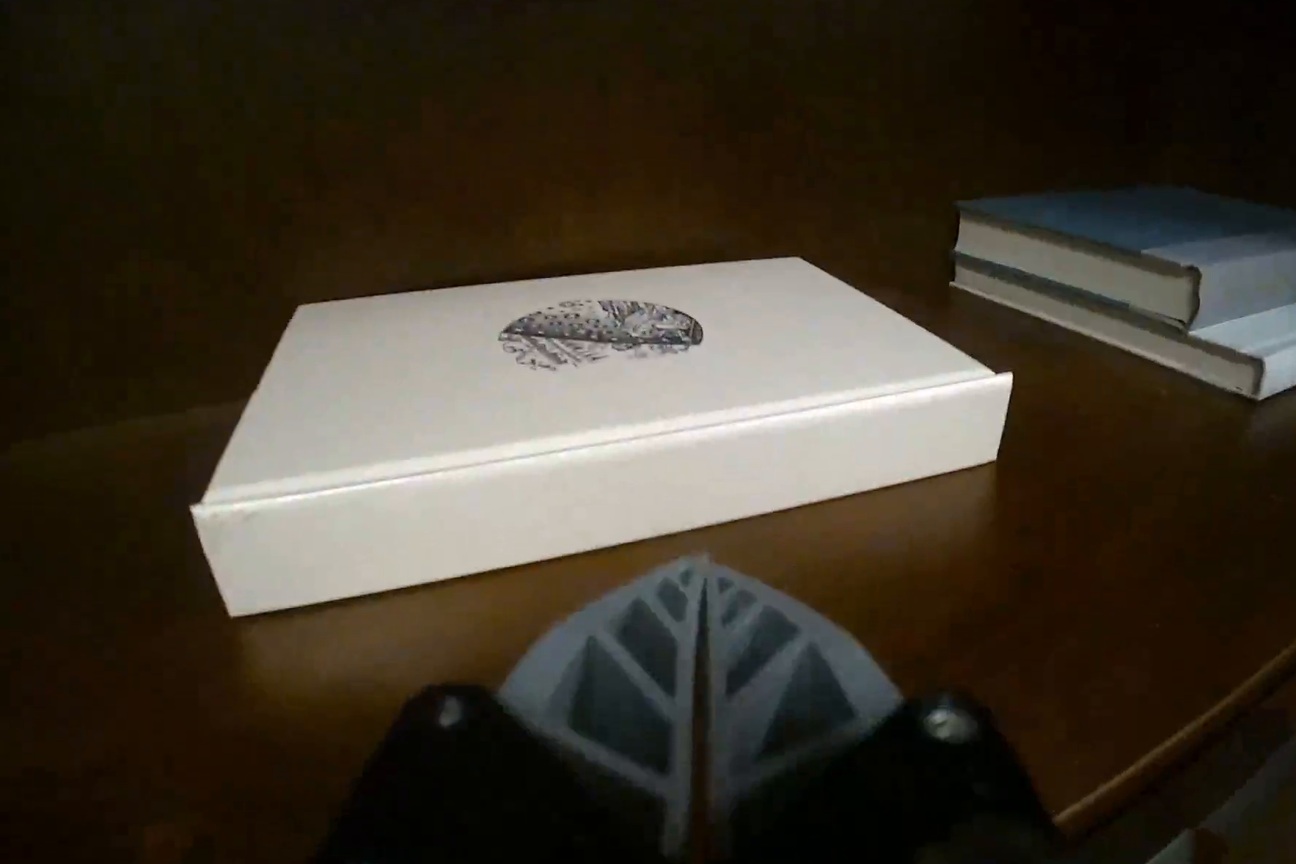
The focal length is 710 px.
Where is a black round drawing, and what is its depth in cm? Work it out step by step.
Position in the image: (568, 334)
Edge pixels: (501, 343), (691, 316)
Apparent span = √((691 - 501)² + (343 - 316)²) = 192 px
Real span ≈ 7.2 cm
Distance from the camera = focal length × real span / apparent span = 710 × 7.2 / 192 = 26.6 cm
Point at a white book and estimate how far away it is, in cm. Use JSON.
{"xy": [425, 436], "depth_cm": 18.6}
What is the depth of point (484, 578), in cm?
18.8
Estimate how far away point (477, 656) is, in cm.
16.2
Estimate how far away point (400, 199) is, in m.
0.298
